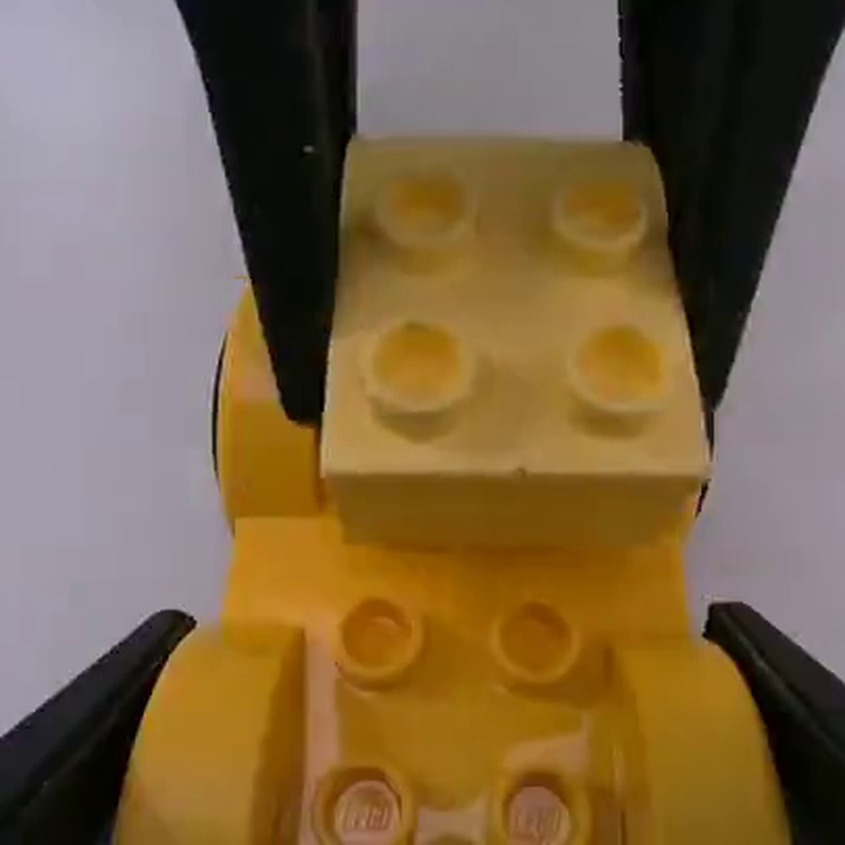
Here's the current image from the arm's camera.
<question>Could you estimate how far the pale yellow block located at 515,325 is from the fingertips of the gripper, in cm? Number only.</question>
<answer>4.3</answer>
